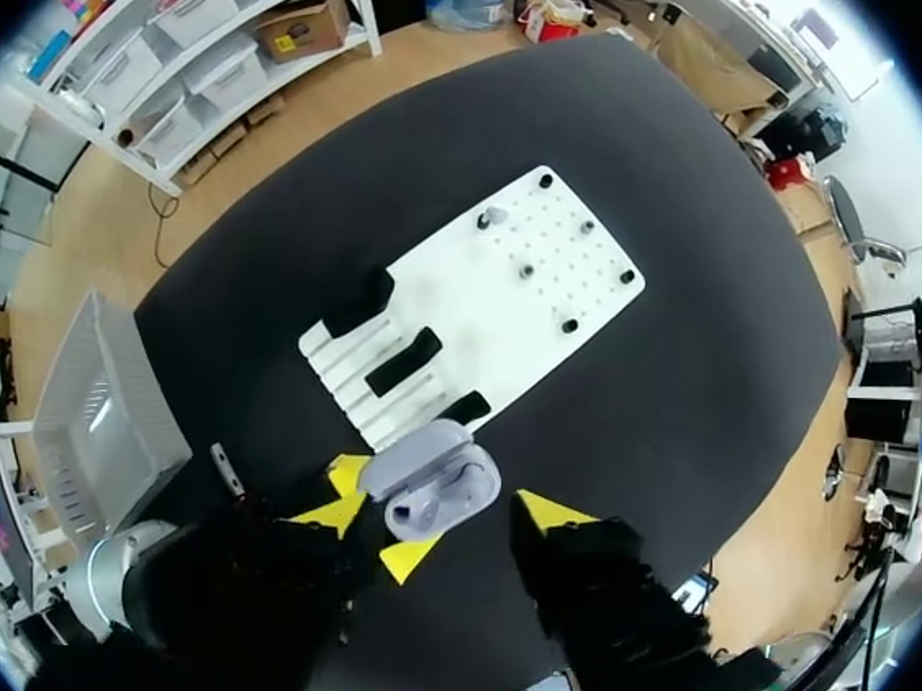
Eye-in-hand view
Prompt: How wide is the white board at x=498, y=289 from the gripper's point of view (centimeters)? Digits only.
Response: 15.9

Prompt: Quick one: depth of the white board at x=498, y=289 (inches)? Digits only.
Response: 11.5

